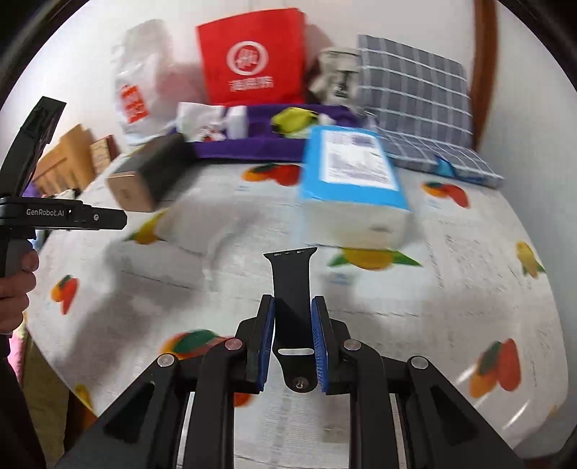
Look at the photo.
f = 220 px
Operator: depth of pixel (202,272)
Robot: 19 cm.
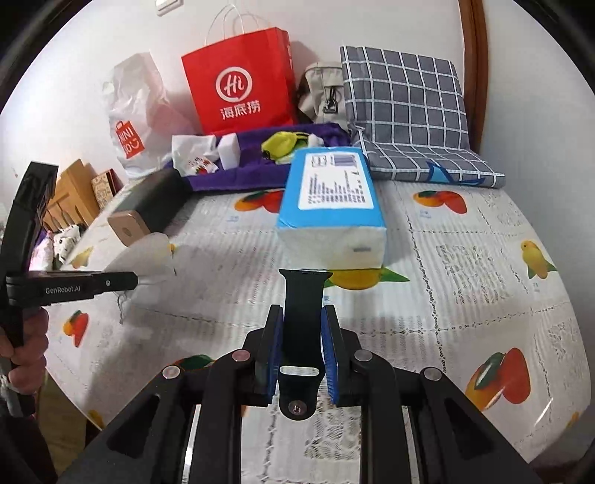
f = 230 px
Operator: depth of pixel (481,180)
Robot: 28 cm.
